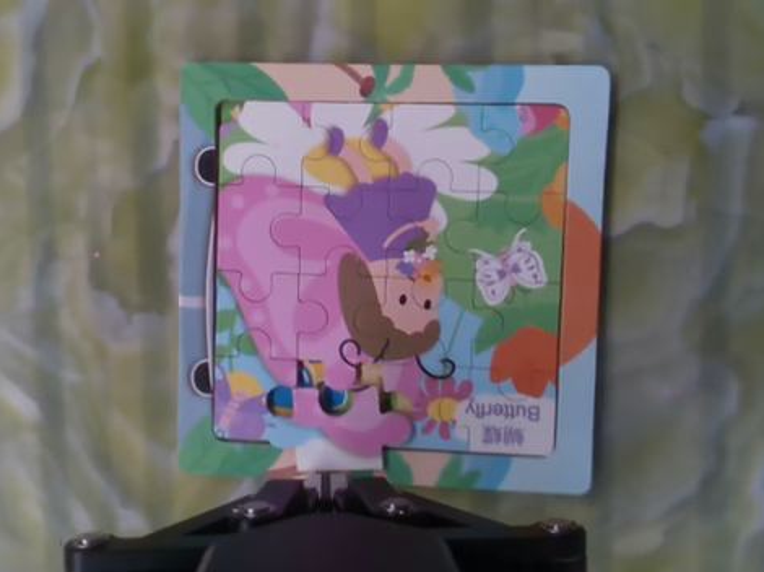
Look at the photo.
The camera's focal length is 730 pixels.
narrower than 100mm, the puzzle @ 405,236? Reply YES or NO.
NO
